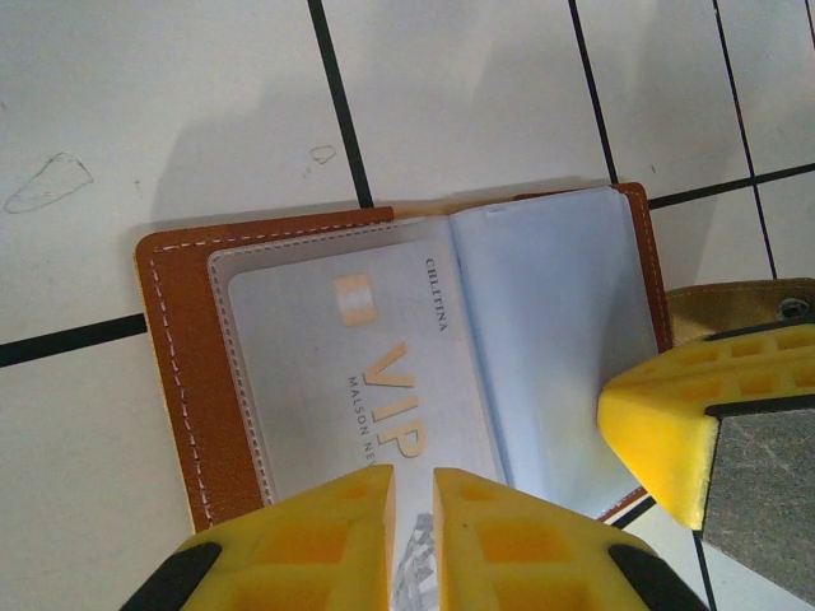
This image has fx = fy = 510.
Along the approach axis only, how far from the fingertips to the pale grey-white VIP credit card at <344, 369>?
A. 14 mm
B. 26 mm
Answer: B. 26 mm
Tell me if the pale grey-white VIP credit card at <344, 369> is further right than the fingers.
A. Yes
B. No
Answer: B. No
